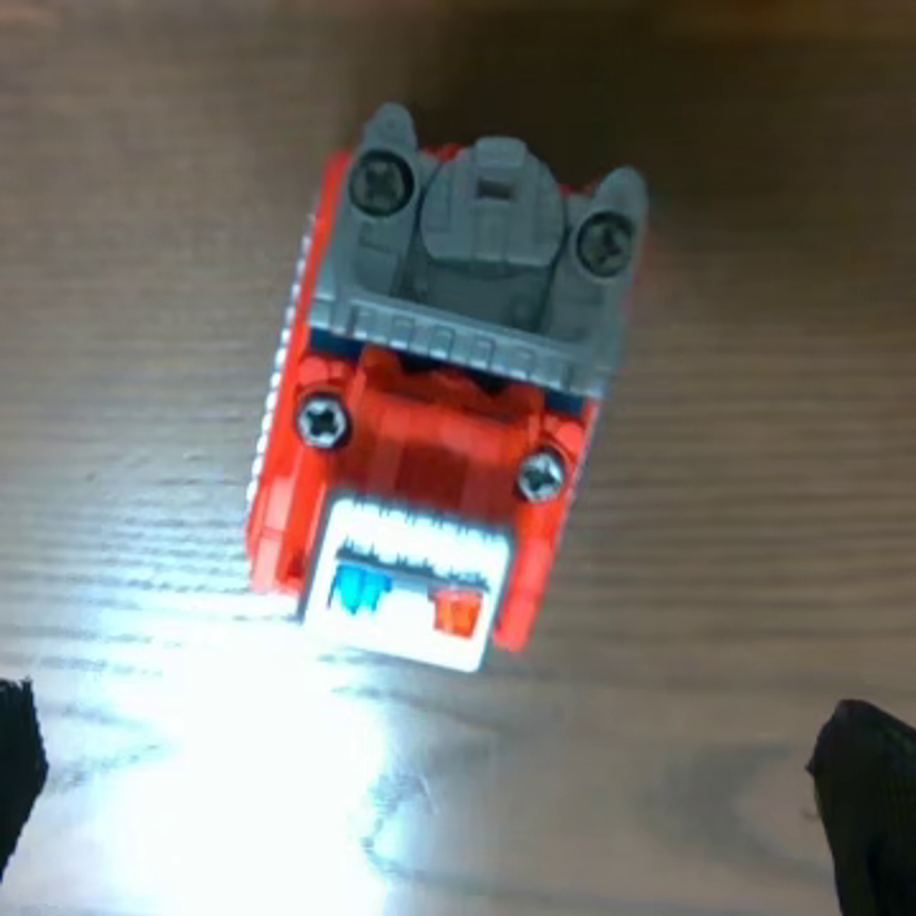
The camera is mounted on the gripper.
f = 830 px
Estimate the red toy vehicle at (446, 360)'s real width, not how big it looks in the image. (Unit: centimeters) 6.3 centimeters.
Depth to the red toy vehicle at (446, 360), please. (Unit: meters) 0.142 meters.
